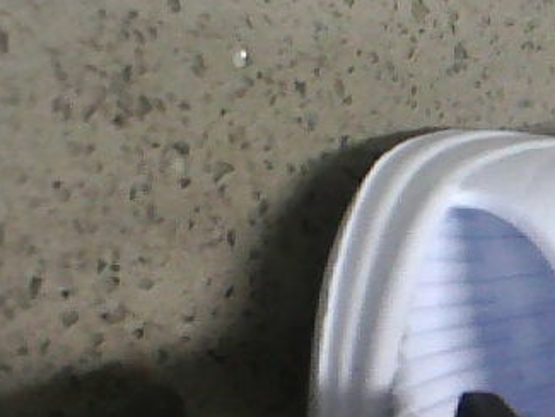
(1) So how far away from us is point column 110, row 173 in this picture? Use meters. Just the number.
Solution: 0.131
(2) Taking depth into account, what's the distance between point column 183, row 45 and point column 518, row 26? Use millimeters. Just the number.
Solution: 102
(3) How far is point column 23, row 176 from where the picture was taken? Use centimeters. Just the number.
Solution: 12.3
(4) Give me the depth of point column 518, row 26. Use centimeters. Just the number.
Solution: 21.0
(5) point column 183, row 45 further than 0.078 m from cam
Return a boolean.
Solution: true
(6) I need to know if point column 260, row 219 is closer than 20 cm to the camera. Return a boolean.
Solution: true
